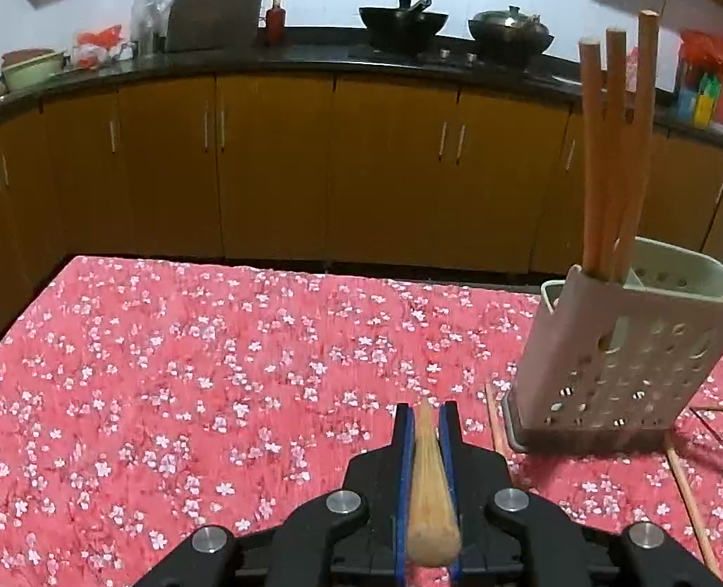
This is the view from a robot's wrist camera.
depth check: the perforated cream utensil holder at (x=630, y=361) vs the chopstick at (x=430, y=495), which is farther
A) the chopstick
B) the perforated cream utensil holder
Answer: B)
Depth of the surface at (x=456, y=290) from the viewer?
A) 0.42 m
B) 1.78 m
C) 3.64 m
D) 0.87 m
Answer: A)
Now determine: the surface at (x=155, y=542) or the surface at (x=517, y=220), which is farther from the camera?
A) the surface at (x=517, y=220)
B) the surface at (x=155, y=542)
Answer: A)
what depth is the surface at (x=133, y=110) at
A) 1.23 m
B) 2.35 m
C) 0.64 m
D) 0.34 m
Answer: A)
